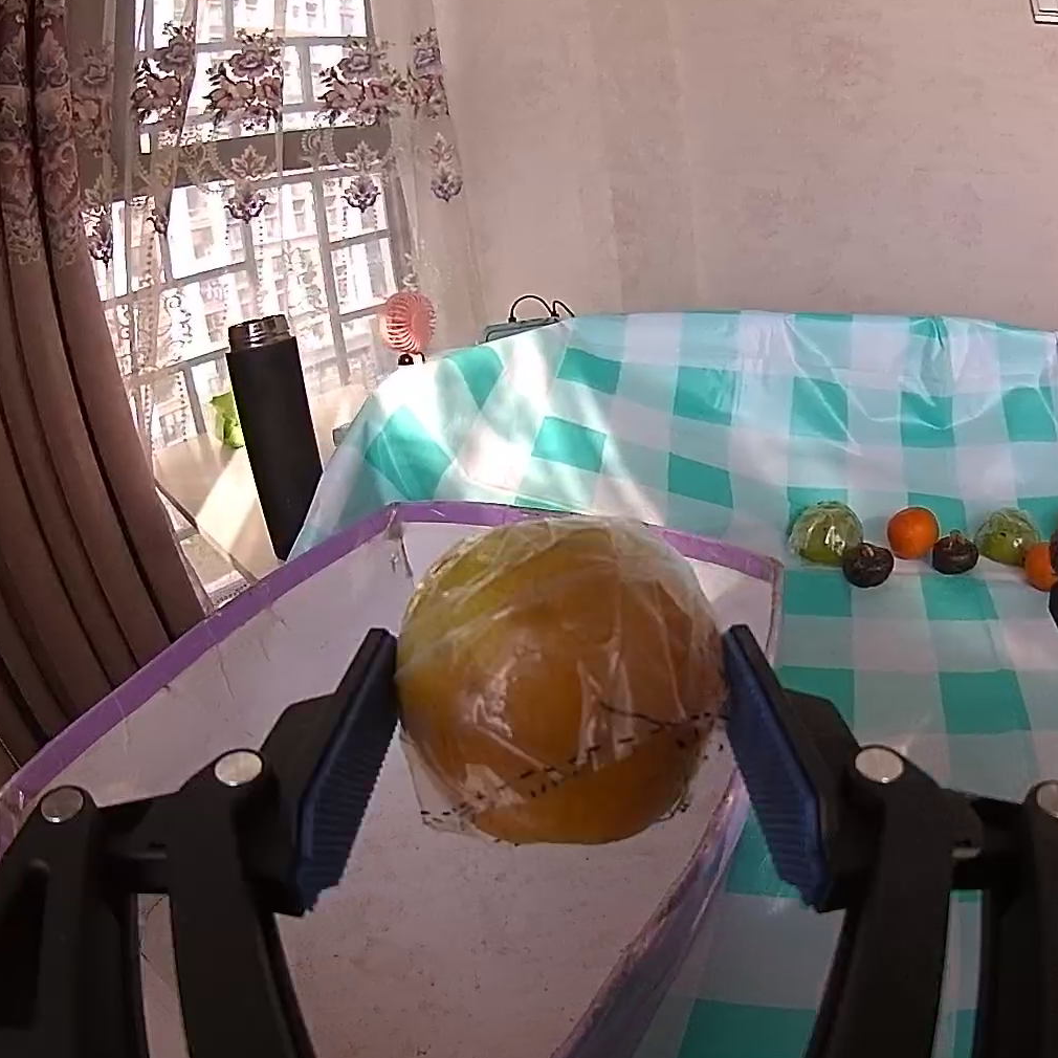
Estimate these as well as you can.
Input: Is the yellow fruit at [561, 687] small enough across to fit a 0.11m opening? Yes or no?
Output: yes
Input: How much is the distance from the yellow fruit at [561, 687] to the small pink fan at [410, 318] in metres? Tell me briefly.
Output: About 0.863m apart.
